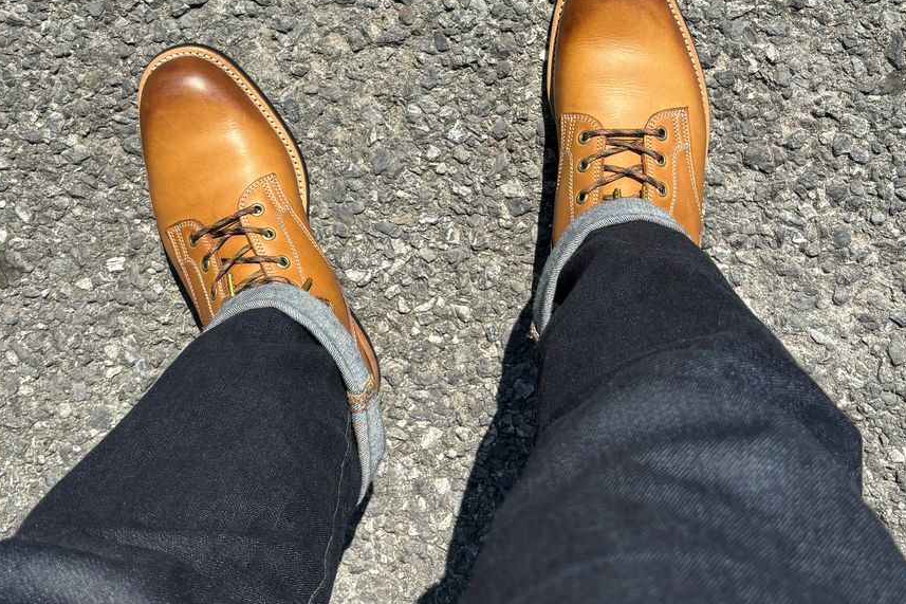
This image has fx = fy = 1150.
What distance separates point column 430, row 272 from the camera?
[A] 127 centimeters
[B] 80 centimeters
-> [B]
At what distance from the camera does the tan leather boot at column 230, row 189 appear?
[A] 79 centimeters
[B] 38 centimeters
-> [A]
what's the real distance the blue denim cuff at column 337, row 350 to the tan leather boot at column 230, row 189
[A] 14 centimeters
[B] 9 centimeters
-> [A]
What's the camera depth reading for the blue denim cuff at column 337, row 350?
[A] 74 centimeters
[B] 38 centimeters
[C] 20 centimeters
[D] 10 centimeters
-> [A]
What distance is there between point column 430, row 272 and point column 507, row 162?
[A] 9 centimeters
[B] 39 centimeters
[C] 19 centimeters
[D] 5 centimeters
-> [A]
Checking: how far is point column 148, row 335 from my camera right now?
[A] 81 centimeters
[B] 46 centimeters
-> [A]
